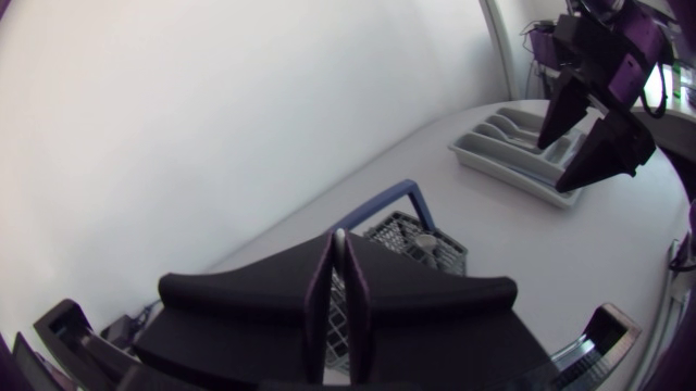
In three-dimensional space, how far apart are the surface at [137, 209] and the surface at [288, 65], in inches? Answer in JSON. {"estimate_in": 24}
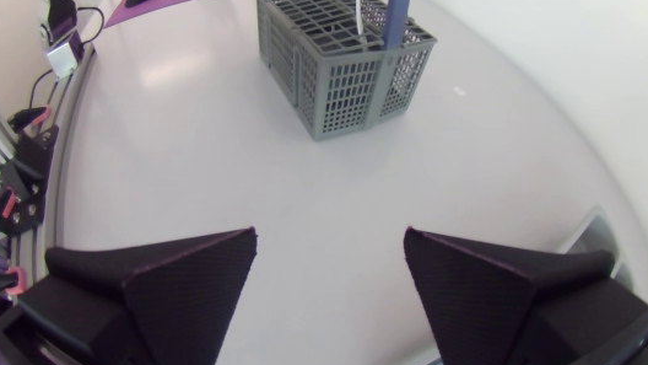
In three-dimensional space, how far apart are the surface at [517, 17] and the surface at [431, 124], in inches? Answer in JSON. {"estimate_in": 17}
